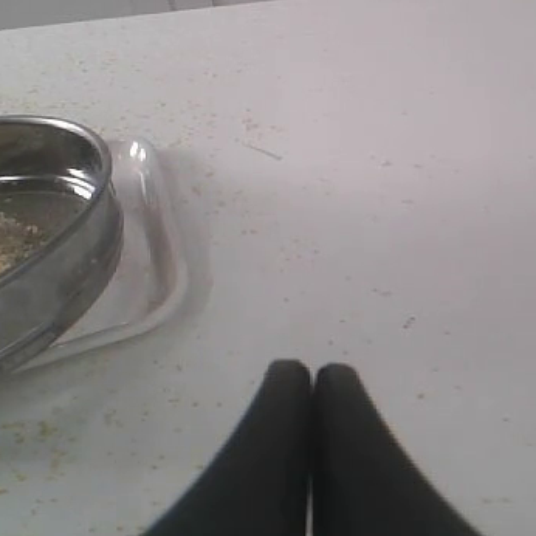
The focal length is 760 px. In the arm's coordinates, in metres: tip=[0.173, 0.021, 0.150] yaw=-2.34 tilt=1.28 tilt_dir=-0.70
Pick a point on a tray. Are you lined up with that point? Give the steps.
Tray: pixel (152, 265)
Where the gripper would land if lowered straight down: below the picture
Offset right in the picture ≈ -0.113 m
Offset up in the picture ≈ 0.233 m
Picture right, in the arm's axes = (cos(yaw), sin(yaw)) = (cos(-2.34), sin(-2.34)) = (-0.696, -0.718)
Picture up, in the arm's axes = (-sin(yaw), cos(yaw)) = (0.718, -0.696)
Move = offset right × picture right + offset up × picture up = -0.113 × (-0.696, -0.718) + 0.233 × (0.718, -0.696) = (0.246, -0.081) m
Goal = tip + move = (0.173, 0.021) + (0.246, -0.081) = (0.419, -0.060) m
Distance to move = √(0.246² + (-0.081)²) = 0.259 m
Lined up (within 0.02 m)? 0.259 ≥ 0.02, so no
